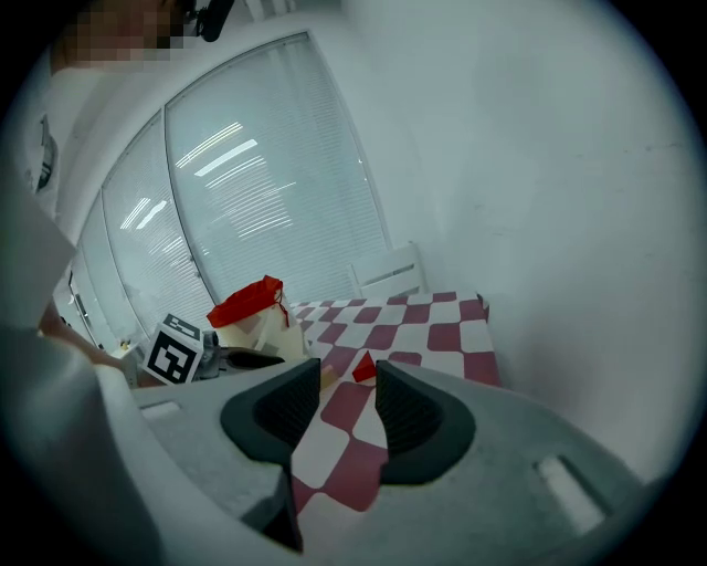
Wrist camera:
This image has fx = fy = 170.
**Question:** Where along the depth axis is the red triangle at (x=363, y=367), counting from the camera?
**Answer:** 0.269 m

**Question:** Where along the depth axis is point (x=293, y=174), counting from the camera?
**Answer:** 0.718 m

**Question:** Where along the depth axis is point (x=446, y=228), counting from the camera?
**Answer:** 0.745 m

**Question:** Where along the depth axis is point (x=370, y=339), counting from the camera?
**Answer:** 0.377 m

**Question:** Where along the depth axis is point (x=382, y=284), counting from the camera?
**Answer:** 0.826 m

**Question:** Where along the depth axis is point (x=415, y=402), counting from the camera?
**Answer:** 0.060 m

